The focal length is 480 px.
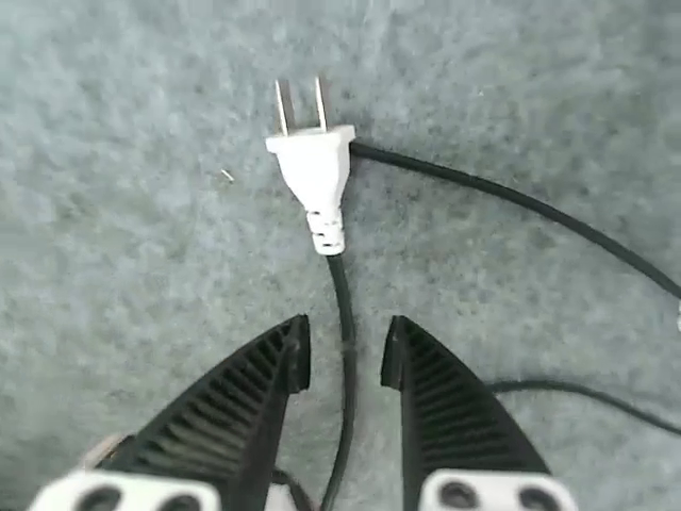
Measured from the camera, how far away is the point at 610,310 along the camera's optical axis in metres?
0.166

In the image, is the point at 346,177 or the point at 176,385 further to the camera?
the point at 176,385

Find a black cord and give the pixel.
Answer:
(343,294)

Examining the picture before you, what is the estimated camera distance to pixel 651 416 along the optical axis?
183mm

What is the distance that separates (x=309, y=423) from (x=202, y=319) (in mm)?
59

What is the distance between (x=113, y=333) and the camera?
0.171 meters

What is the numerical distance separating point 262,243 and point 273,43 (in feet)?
0.200

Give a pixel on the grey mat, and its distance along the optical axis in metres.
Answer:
(129, 127), 0.145 metres

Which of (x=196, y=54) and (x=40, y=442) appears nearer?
(x=196, y=54)

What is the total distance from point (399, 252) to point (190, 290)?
0.236 ft

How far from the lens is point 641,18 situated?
0.135 meters

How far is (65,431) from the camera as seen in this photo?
0.611 feet

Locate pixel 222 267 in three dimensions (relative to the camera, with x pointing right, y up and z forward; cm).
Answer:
(-3.8, -0.6, 16.3)

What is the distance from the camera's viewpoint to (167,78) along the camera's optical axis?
140 mm

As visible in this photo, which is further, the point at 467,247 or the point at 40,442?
the point at 40,442

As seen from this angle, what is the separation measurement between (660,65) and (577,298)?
0.075m

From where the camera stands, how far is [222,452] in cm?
8.3

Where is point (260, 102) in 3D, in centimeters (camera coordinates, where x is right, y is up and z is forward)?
(-2.2, 4.4, 14.3)

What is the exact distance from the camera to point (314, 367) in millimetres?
179
